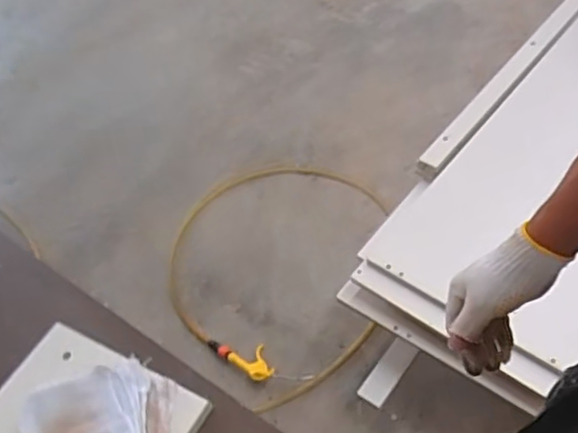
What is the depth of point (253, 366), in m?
1.494
